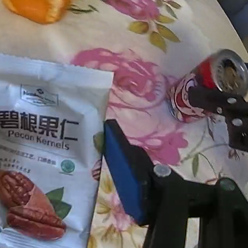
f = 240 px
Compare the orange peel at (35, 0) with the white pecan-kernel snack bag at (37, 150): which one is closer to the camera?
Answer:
The closer one is the white pecan-kernel snack bag.
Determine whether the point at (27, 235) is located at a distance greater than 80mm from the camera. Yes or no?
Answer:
yes
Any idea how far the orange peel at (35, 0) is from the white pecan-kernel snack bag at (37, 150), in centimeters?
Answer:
It comes to 16.0cm.
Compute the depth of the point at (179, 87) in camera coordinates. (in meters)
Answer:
Roughly 0.239m.
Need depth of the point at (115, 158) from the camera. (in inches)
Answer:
Depth: 4.2in.
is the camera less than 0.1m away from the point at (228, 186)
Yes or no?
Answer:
yes
